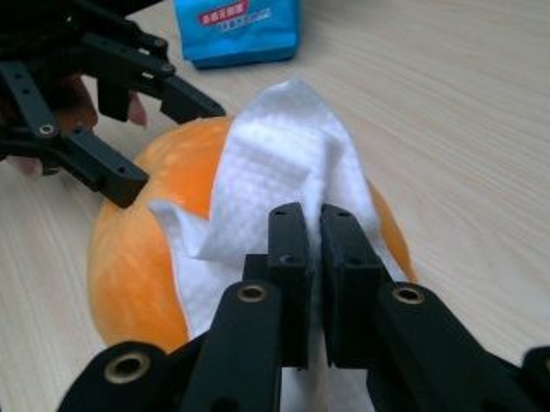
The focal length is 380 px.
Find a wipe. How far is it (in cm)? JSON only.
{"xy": [291, 162], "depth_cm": 12.2}
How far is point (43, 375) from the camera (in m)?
0.193
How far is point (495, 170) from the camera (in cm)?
24.1
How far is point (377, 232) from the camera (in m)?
0.116
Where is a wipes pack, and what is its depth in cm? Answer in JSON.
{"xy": [238, 31], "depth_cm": 34.2}
